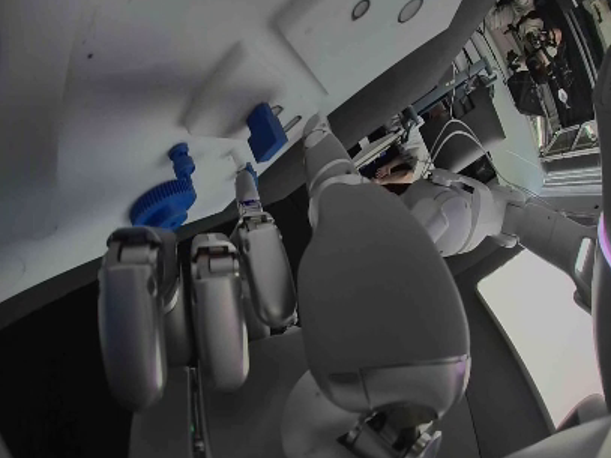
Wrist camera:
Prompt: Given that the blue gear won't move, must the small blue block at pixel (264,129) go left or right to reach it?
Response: left

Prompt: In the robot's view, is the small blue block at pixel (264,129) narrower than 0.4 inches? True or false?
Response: false

